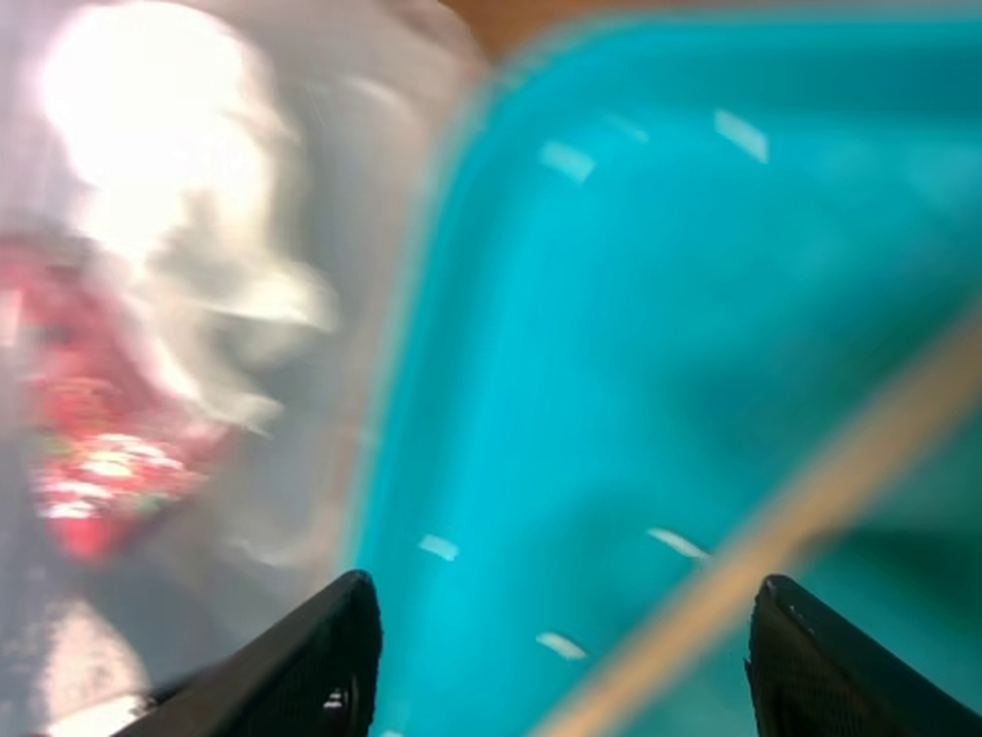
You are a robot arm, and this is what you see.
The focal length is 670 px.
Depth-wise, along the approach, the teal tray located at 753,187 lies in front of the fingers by 6.1 centimetres.
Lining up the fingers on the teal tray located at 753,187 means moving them 3.7 centimetres right and 4.9 centimetres up.
